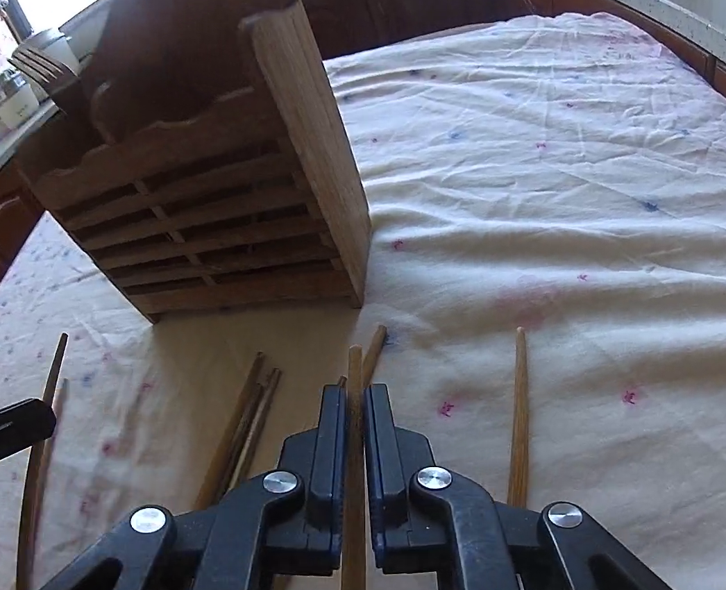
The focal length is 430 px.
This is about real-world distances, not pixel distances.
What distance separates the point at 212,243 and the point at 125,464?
121 mm

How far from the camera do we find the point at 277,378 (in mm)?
192

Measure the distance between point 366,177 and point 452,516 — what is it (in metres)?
0.241

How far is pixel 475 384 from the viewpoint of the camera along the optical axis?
0.544 feet

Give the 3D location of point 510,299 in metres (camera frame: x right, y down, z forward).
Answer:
(0.066, 0.002, 0.185)

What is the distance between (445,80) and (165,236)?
0.282m

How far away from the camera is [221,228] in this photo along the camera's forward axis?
0.180m

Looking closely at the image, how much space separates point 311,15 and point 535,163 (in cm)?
108.3

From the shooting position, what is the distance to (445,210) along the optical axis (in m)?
0.234

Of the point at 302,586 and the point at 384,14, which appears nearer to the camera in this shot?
the point at 302,586

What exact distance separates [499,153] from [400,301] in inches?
5.06

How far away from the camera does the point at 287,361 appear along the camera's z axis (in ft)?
0.649

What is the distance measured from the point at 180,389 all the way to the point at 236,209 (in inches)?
3.97

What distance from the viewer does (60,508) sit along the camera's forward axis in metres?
0.169

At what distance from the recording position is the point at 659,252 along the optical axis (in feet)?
0.572

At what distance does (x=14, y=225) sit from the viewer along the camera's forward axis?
2.990 ft

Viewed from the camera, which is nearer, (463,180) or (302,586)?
(302,586)

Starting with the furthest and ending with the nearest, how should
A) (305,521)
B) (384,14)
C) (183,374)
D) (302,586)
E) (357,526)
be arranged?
1. (384,14)
2. (183,374)
3. (302,586)
4. (357,526)
5. (305,521)

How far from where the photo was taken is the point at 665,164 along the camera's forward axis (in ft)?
0.687

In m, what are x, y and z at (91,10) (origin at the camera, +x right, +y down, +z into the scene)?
(-1.243, -1.310, 1.345)

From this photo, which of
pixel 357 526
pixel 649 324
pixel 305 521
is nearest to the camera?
pixel 305 521

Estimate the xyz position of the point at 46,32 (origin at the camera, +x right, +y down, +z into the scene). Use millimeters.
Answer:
(-1315, -1092, 1159)
